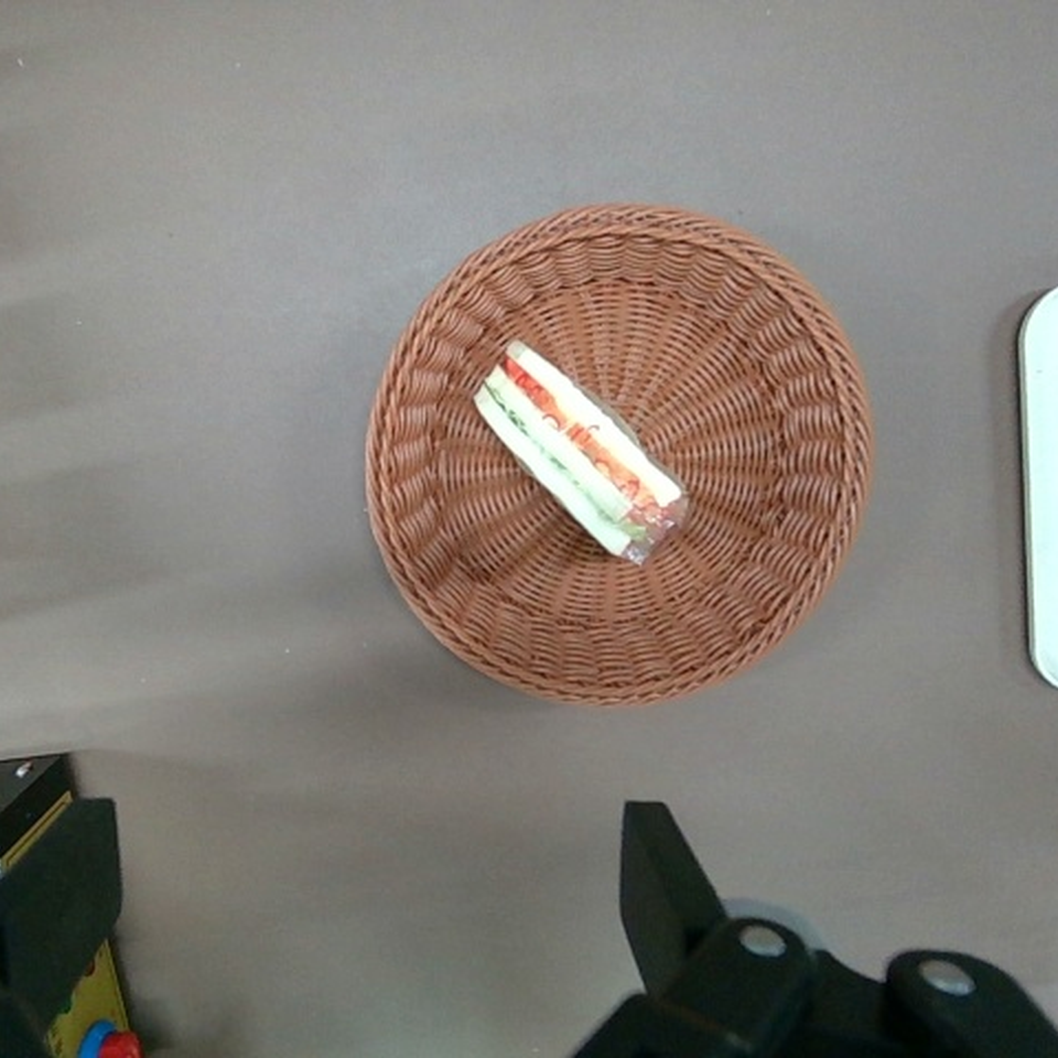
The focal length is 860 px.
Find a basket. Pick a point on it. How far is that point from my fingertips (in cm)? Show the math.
Where the fingertips would meet: pixel (376, 814), depth ≈ 16.3 cm
Basket: pixel (666, 309), depth ≈ 52.1 cm
Ahead = object depth - fingertip depth = 52.1 - 16.3 = 35.8 cm
Right of the fingertips ≈ 15.1 cm
Down from the fingertips ≈ -19.3 cm
Straight-line distance = √(ahead² + right² + down²) = √(35.8² + 15.1² + (-19.3)²) = 43.4 cm
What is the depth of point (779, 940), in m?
0.10
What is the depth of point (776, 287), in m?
0.47
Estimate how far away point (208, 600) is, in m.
0.58
